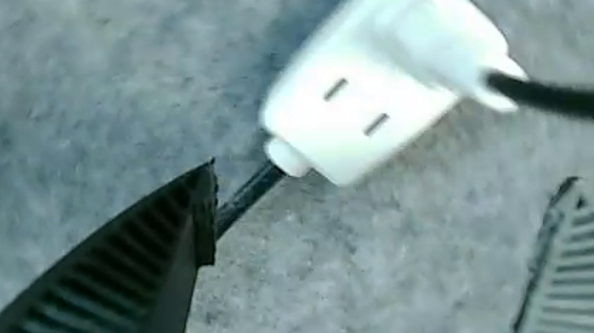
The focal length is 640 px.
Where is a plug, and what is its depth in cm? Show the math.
Location: (407, 47)
Edge pixels: (313, 169), (476, 7)
Size in pixels = √((476 - 313)² + (169 - 7)²) = 230 px
Physical size ≈ 6.0 cm
Distance = focal length × physical size / size in pixels = 640 × 6.0 / 230 = 16.7 cm
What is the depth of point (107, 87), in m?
0.191
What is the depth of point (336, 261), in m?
0.198
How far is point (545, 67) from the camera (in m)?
0.158
